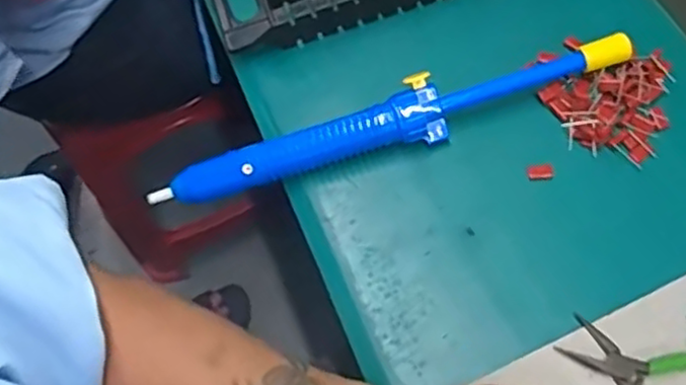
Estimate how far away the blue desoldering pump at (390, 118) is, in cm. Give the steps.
Opposite edges: (149, 194), (631, 57)
Real size ~ 32.4 cm
Size in pixels = sqrt((631 - 149)**2 + (194 - 57)**2) = 501 px
Focal length ~ 670 px
Depth = focal length * real size / size in pixels = 670 * 32.4 / 501 = 43.3 cm
